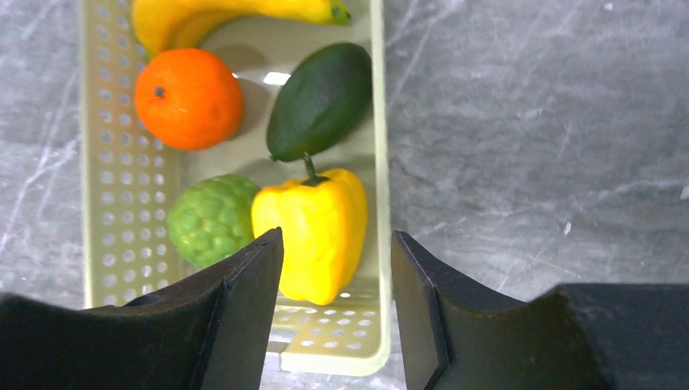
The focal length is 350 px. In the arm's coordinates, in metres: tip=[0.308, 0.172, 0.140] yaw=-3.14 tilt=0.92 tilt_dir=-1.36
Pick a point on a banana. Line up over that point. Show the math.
Banana: at (173, 23)
Going straight down, the gripper lands at: (388, 220)
Gap right in the picture ≈ -0.150 m
Gap up in the picture ≈ 0.146 m
Picture right, in the arm's axes = (cos(yaw), sin(yaw)) = (cos(-3.14), sin(-3.14)) = (-1.000, -0.002)
Picture up, in the arm's axes = (-sin(yaw), cos(yaw)) = (0.002, -1.000)
Move = gap right × picture right + gap up × picture up = -0.150 × (-1.000, -0.002) + 0.146 × (0.002, -1.000) = (0.150, -0.146) m
Target = tip + move = (0.308, 0.172) + (0.150, -0.146) = (0.458, 0.026) m
Length of the move = √(0.150² + (-0.146)²) = 0.209 m
Lined up to begin with (within 0.02 m)? 0.209 ≥ 0.02, so no
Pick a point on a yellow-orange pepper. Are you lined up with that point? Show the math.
Yellow-orange pepper: at (317, 206)
Going straight down, the gripper lands at: (388, 220)
Gap right in the picture ≈ -0.031 m
Gap up in the picture ≈ 0.012 m
Picture right, in the arm's axes = (cos(yaw), sin(yaw)) = (cos(-3.14), sin(-3.14)) = (-1.000, -0.002)
Picture up, in the arm's axes = (-sin(yaw), cos(yaw)) = (0.002, -1.000)
Move = gap right × picture right + gap up × picture up = -0.031 × (-1.000, -0.002) + 0.012 × (0.002, -1.000) = (0.031, -0.012) m
Target = tip + move = (0.308, 0.172) + (0.031, -0.012) = (0.339, 0.160) m
Length of the move = √(0.031² + (-0.012)²) = 0.033 m
Lined up (within 0.02 m)? 0.033 ≥ 0.02, so no
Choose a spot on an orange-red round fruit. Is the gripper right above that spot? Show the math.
Orange-red round fruit: at (188, 91)
Going straight down, the gripper lands at: (388, 220)
Gap right in the picture ≈ -0.125 m
Gap up in the picture ≈ 0.090 m
Picture right, in the arm's axes = (cos(yaw), sin(yaw)) = (cos(-3.14), sin(-3.14)) = (-1.000, -0.002)
Picture up, in the arm's axes = (-sin(yaw), cos(yaw)) = (0.002, -1.000)
Move = gap right × picture right + gap up × picture up = -0.125 × (-1.000, -0.002) + 0.090 × (0.002, -1.000) = (0.125, -0.090) m
Target = tip + move = (0.308, 0.172) + (0.125, -0.090) = (0.433, 0.082) m
Length of the move = √(0.125² + (-0.090)²) = 0.154 m
Lined up (within 0.02 m)? 0.154 ≥ 0.02, so no
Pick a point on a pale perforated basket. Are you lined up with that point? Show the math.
Pale perforated basket: at (331, 339)
Going straight down, the gripper lands at: (388, 220)
Gap right in the picture ≈ -0.025 m
Gap up in the picture ≈ -0.070 m
Picture right, in the arm's axes = (cos(yaw), sin(yaw)) = (cos(-3.14), sin(-3.14)) = (-1.000, -0.002)
Picture up, in the arm's axes = (-sin(yaw), cos(yaw)) = (0.002, -1.000)
Move = gap right × picture right + gap up × picture up = -0.025 × (-1.000, -0.002) + (-0.070) × (0.002, -1.000) = (0.025, 0.070) m
Target = tip + move = (0.308, 0.172) + (0.025, 0.070) = (0.333, 0.242) m
Length of the move = √(0.025² + 0.070²) = 0.074 m
Lined up (within 0.02 m)? 0.074 ≥ 0.02, so no
